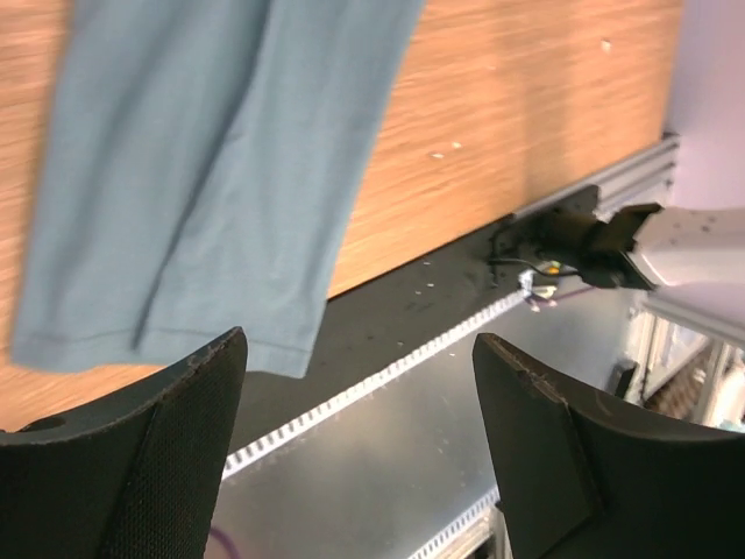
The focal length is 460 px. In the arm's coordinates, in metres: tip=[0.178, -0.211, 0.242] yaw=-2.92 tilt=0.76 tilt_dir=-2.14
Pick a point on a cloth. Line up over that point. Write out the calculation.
Cloth: pixel (215, 125)
Where the gripper would land: (185, 209)
Gap right in the image ≈ 0.027 m
Gap up in the image ≈ 0.056 m
Image right, in the arm's axes = (cos(yaw), sin(yaw)) = (cos(-2.92), sin(-2.92)) = (-0.976, -0.220)
Image up, in the arm's axes = (-sin(yaw), cos(yaw)) = (0.220, -0.976)
Move = gap right × image right + gap up × image up = 0.027 × (-0.976, -0.220) + 0.056 × (0.220, -0.976) = (-0.014, -0.061) m
New position = tip + move = (0.178, -0.211) + (-0.014, -0.061) = (0.164, -0.272) m
Distance to move = √((-0.014)² + (-0.061)²) = 0.063 m
Lined up to begin with (within 0.02 m)? 0.063 ≥ 0.02, so no
